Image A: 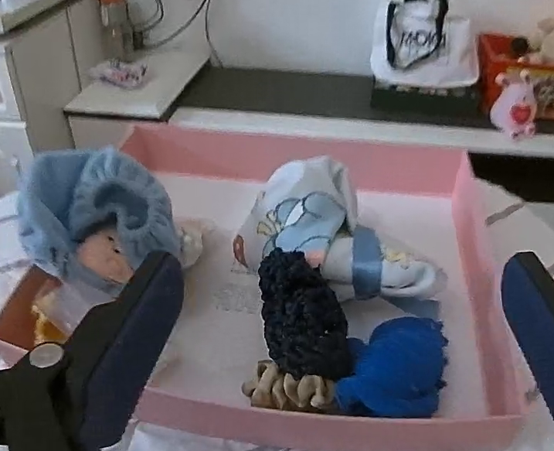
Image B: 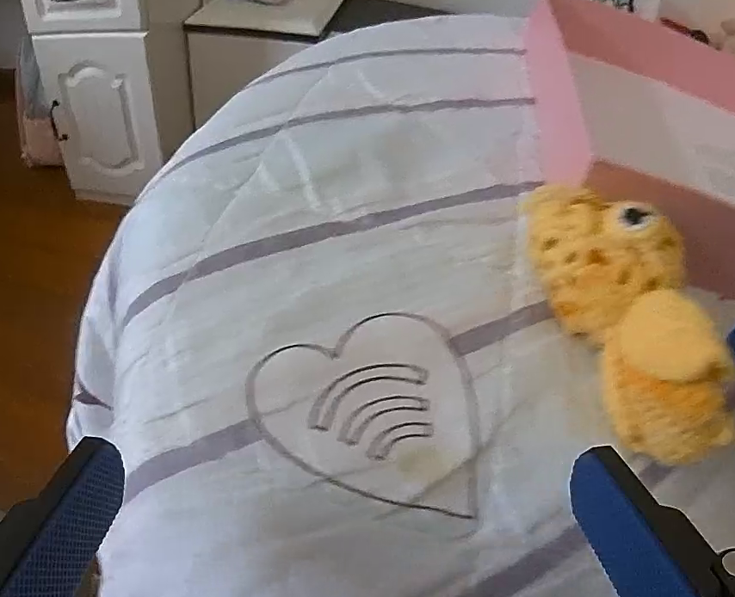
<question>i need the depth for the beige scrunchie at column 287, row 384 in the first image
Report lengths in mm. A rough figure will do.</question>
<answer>216 millimeters</answer>
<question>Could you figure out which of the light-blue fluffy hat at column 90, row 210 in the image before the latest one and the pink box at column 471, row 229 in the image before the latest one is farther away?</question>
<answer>the pink box</answer>
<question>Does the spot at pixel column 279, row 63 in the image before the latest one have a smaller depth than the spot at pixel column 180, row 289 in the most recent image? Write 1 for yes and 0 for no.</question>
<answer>0</answer>
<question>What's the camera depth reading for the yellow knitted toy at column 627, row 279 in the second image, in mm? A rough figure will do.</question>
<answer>202 millimeters</answer>
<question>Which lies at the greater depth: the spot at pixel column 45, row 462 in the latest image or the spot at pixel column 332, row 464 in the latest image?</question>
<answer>the spot at pixel column 45, row 462 in the latest image</answer>
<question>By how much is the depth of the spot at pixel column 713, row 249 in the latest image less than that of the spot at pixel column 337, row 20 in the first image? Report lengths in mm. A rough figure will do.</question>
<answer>1093 millimeters</answer>
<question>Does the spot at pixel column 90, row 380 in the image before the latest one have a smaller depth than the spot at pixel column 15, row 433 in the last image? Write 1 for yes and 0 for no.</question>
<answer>1</answer>
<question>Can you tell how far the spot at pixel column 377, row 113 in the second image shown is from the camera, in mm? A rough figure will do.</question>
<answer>305 millimeters</answer>
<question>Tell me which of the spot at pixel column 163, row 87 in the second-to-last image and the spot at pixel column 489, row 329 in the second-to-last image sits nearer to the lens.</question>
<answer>the spot at pixel column 489, row 329 in the second-to-last image</answer>
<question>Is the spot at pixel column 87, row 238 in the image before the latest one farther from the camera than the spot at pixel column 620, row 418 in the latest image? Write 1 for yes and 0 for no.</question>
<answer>1</answer>
